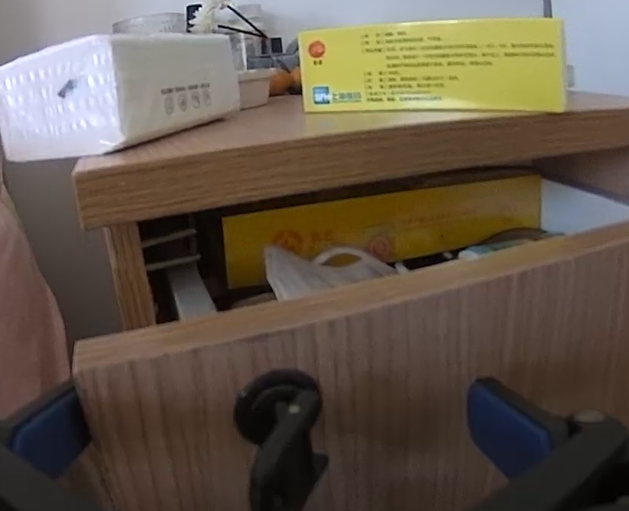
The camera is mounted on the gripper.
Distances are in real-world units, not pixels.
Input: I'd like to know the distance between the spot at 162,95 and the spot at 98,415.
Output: 20.0 cm.
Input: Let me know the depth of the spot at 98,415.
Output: 11.5 cm.
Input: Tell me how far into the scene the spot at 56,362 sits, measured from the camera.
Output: 36.8 cm.
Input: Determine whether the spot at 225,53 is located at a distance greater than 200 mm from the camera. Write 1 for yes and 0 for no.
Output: 1
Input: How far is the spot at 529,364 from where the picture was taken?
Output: 15.1 cm.
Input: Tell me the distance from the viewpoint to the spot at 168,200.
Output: 22.7 cm.
